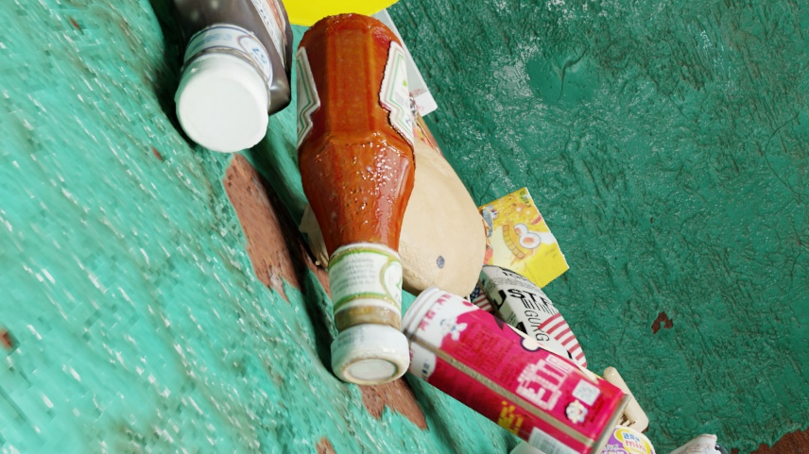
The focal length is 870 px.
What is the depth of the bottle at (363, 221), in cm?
43.1
